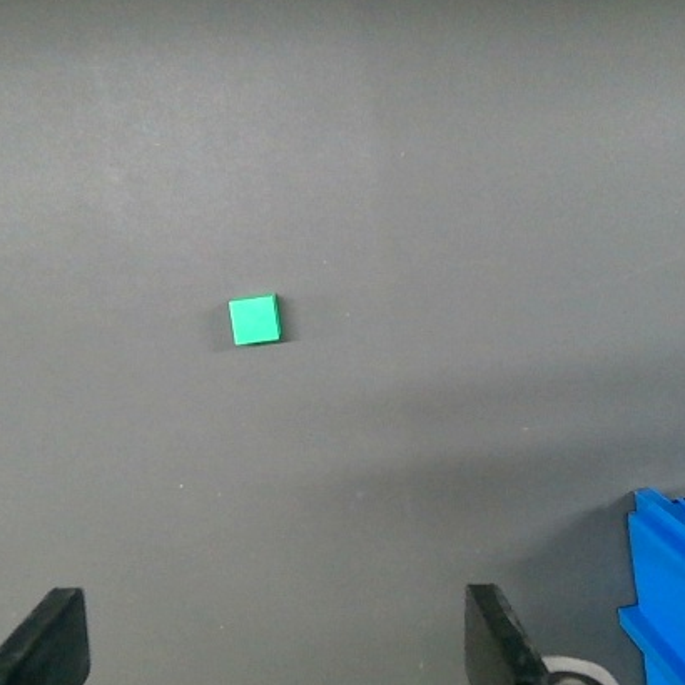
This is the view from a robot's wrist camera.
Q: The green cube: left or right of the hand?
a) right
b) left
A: b)
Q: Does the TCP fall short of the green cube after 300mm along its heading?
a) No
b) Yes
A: b)
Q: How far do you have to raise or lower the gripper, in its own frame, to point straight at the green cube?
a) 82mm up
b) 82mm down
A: a)
